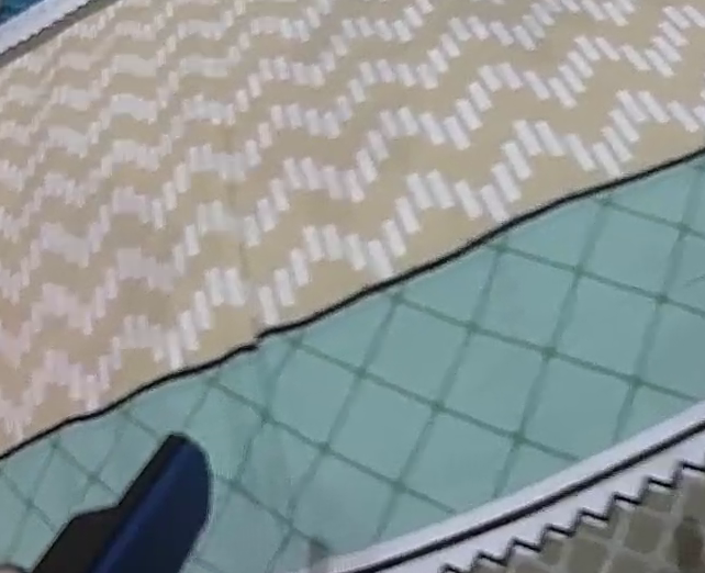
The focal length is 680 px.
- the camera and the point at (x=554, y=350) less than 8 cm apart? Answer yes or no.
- No
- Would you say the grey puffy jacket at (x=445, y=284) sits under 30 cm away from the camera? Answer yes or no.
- Not in view
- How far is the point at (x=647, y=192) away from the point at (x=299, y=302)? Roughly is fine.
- 12 cm
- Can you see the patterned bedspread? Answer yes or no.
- Yes
